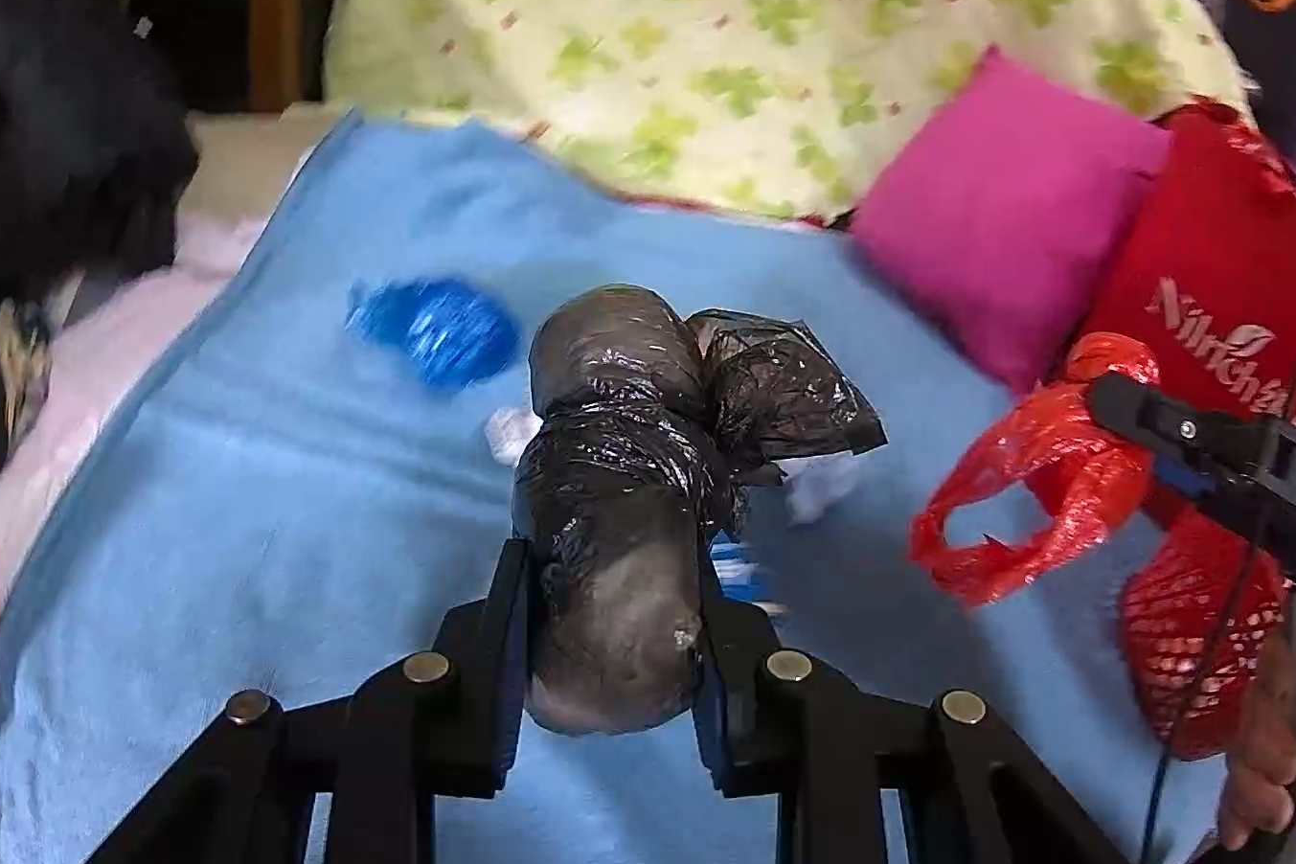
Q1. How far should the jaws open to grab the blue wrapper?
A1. Approx. 6 cm

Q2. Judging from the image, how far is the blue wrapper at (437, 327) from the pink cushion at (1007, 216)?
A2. Approx. 53 cm

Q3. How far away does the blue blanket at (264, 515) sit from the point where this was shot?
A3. Approx. 26 cm

